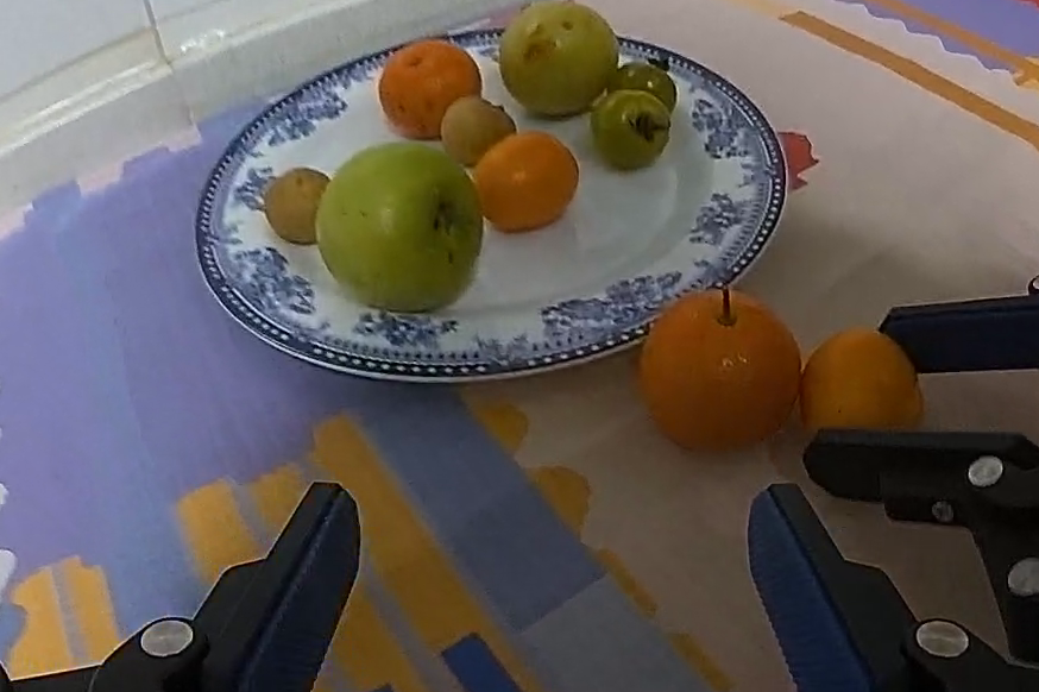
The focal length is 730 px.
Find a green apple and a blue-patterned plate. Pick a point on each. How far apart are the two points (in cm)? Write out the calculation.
Green apple: pixel (398, 221), depth ≈ 19.4 cm
Blue-patterned plate: pixel (571, 290), depth ≈ 22.0 cm
Difference across the image ≈ 5.1 cm
Depth difference = 22.0 − 19.4 = 2.6 cm
Total distance = √(difference across the image² + depth difference²) = √(5.1² + 2.6²) = 5.7 cm
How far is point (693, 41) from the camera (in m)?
0.36
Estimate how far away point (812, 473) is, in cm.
15.4
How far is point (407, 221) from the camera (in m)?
0.20
